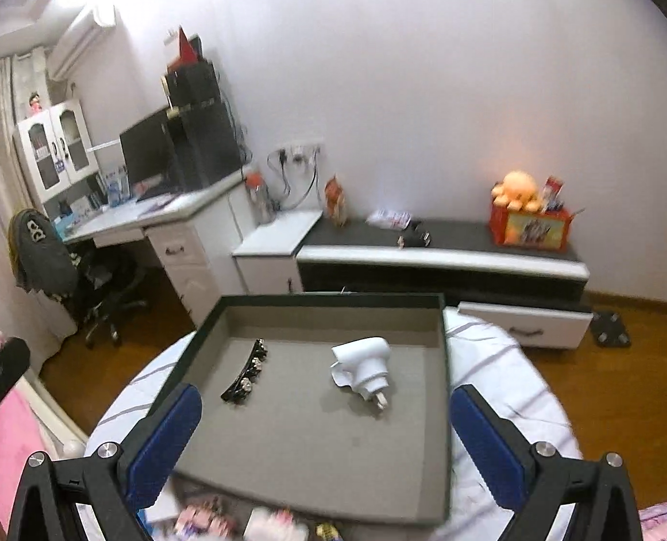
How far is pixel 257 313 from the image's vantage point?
37.6 cm

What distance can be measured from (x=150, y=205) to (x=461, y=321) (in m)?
1.449

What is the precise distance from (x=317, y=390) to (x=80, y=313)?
6.728ft

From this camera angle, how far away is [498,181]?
1.106 meters

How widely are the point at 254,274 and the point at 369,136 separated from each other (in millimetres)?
784

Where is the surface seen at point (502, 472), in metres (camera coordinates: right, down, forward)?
(0.050, 0.056, 0.060)

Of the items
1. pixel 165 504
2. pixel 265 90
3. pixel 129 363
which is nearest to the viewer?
pixel 165 504

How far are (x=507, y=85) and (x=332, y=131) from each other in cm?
78.9

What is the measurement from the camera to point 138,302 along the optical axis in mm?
1745

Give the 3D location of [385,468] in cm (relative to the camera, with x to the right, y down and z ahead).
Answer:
(4.7, 16.8, 21.2)

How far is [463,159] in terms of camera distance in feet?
3.646

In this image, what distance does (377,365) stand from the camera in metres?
0.264

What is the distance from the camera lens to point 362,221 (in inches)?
53.34

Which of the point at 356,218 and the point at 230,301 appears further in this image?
the point at 356,218

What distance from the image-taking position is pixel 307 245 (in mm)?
1240

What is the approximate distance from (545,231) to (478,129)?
48.5 centimetres

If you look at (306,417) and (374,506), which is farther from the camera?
(306,417)

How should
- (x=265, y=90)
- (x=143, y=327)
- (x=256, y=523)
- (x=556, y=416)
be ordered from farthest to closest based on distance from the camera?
(x=143, y=327)
(x=265, y=90)
(x=556, y=416)
(x=256, y=523)

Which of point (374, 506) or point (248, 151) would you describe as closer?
point (374, 506)

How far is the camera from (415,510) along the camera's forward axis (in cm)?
17.3

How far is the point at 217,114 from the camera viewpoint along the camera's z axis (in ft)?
3.727

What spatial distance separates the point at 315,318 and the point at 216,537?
0.883 ft

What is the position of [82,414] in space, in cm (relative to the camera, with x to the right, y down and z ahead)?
(-138.8, 74.3, 104.5)
